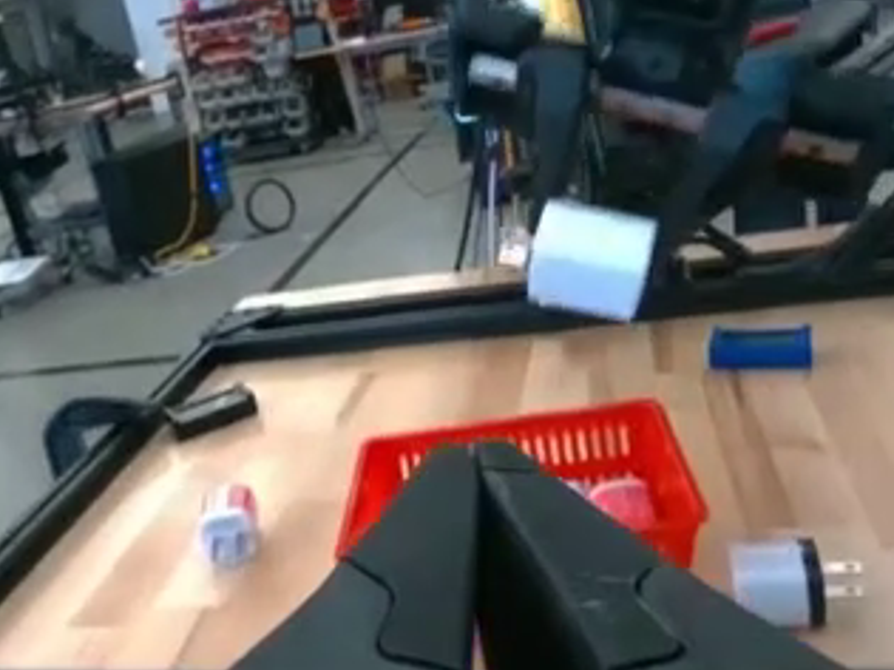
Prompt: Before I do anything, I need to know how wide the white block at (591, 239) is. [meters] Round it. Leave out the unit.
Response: 0.04

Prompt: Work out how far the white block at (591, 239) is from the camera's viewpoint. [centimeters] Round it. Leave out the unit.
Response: 36

